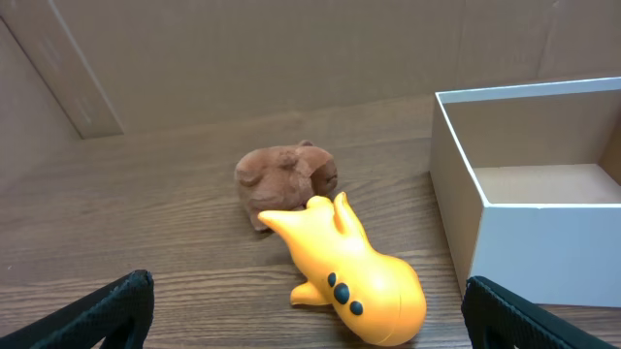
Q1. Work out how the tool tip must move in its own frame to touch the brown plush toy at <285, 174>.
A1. Using the gripper's own axes, the move from the fingertips to the brown plush toy at <285, 174> is 26 millimetres left, 70 millimetres down and 223 millimetres forward.

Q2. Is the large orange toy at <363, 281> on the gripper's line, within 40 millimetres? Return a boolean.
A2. False

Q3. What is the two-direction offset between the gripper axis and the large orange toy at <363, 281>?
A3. The in-plane displacement from the gripper axis to the large orange toy at <363, 281> amounts to 34 millimetres right and 79 millimetres down.

